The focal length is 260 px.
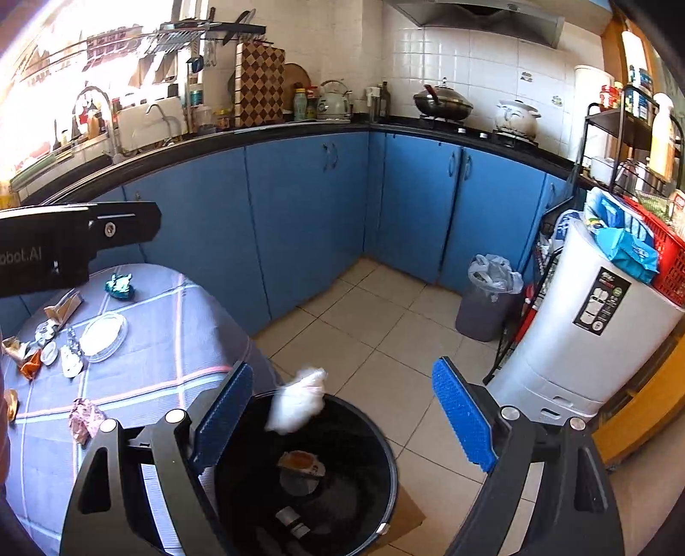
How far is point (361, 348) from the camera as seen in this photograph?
103.7cm

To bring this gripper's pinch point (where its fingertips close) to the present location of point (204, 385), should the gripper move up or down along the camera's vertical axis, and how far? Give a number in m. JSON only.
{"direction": "down", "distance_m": 0.056}

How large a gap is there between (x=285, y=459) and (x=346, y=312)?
0.858 metres

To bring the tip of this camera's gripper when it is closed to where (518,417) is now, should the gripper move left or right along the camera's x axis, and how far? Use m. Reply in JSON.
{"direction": "right", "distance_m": 0.056}

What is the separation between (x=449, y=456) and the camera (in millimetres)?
662

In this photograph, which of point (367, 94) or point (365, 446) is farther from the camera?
point (367, 94)

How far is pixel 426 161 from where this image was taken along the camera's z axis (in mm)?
1029

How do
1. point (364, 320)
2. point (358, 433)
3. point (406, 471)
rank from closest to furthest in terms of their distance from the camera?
point (358, 433), point (406, 471), point (364, 320)

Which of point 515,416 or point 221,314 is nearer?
point 515,416

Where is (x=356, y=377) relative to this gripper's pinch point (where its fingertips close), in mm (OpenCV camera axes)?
(52, 280, 797)

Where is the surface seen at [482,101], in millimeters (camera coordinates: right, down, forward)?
(821, -1111, 1082)

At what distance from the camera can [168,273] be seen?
0.366 meters

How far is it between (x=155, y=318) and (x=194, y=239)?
1.454 ft

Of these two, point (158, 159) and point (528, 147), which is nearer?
point (158, 159)

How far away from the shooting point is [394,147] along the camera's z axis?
1.089 metres

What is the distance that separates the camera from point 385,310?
122.2 cm

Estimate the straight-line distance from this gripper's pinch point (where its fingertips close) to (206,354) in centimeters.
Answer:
19.1

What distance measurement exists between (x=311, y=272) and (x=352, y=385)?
21.03 inches

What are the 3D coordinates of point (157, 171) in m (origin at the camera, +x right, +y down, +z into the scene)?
(-0.453, -0.293, 0.480)

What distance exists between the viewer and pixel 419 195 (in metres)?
1.140

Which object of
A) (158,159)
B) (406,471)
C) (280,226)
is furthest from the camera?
(280,226)

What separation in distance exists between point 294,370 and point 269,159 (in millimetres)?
745

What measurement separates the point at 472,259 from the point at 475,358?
1.393 ft

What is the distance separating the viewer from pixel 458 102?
38.18 inches

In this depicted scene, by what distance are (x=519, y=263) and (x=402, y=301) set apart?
23.79 inches

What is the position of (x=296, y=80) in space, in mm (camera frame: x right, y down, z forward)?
(-271, -1226, 1160)

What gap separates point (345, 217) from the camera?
1230 millimetres
